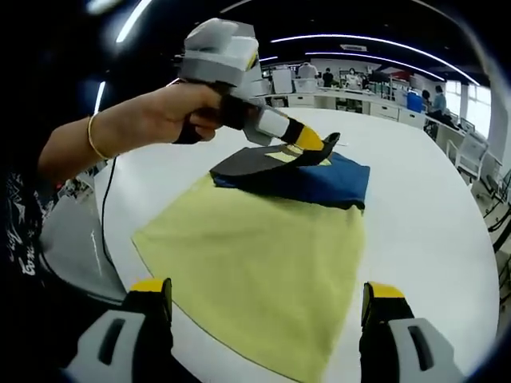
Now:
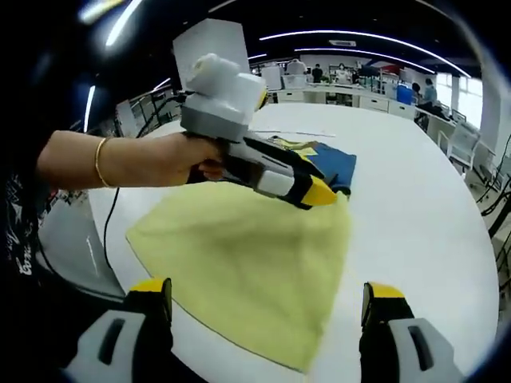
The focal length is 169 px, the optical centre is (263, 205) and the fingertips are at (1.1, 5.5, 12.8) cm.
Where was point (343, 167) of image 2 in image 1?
[357, 179]
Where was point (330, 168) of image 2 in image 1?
[344, 180]
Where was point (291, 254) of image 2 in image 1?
[301, 265]
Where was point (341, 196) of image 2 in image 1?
[355, 211]
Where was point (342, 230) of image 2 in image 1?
[354, 245]
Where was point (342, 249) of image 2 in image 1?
[354, 264]
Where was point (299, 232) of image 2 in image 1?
[310, 243]
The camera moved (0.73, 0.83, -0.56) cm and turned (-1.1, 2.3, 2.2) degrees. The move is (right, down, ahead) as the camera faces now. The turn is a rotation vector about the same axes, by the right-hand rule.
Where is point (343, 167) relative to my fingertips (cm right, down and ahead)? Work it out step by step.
In image 1: (357, 179)
Lens distortion: too large to triangulate
Depth by eye ≈ 28.9 cm
Right of the camera ≈ 15.1 cm
Down from the camera ≈ -7.1 cm
From the fingertips = (right, down, depth) - fingertips = (15.1, -7.1, 28.9) - (1.1, 5.5, 12.8) = (14.0, -12.6, 16.1) cm
Between the fingers? no
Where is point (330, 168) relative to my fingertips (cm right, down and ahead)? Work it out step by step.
In image 1: (344, 180)
Lens distortion: small
Corrected for the turn = (344, 180) rotated by (1.1, -2.3, -2.2) degrees = (335, 174)
Disparity in y = 174 - 168 = 6 px, too small to triangulate
Depth by eye ≈ 29.4 cm
Right of the camera ≈ 12.6 cm
Down from the camera ≈ -6.9 cm
From the fingertips = (right, down, depth) - fingertips = (12.6, -6.9, 29.4) - (1.1, 5.5, 12.8) = (11.5, -12.4, 16.6) cm
Between the fingers? no
